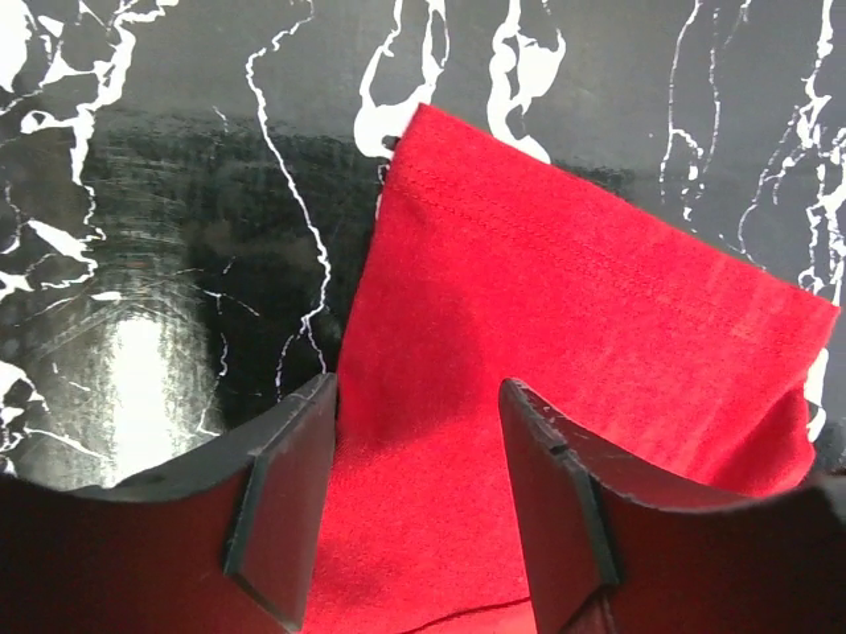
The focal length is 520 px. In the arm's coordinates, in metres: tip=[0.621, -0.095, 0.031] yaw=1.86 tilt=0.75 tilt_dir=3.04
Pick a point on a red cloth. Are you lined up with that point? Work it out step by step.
Red cloth: pixel (509, 270)
Spot straight below the gripper: (408, 379)
Offset right in the picture ≈ 0.031 m
Offset up in the picture ≈ 0.034 m
Picture right, in the arm's axes = (cos(yaw), sin(yaw)) = (cos(1.86), sin(1.86)) = (-0.285, 0.958)
Picture up, in the arm's axes = (-sin(yaw), cos(yaw)) = (-0.958, -0.285)
Move = offset right × picture right + offset up × picture up = 0.031 × (-0.285, 0.958) + 0.034 × (-0.958, -0.285) = (-0.041, 0.020) m
Goal = tip + move = (0.621, -0.095) + (-0.041, 0.020) = (0.580, -0.075) m
Length of the move = √((-0.041)² + 0.020²) = 0.046 m
Lined up (within 0.02 m)? 0.046 ≥ 0.02, so no
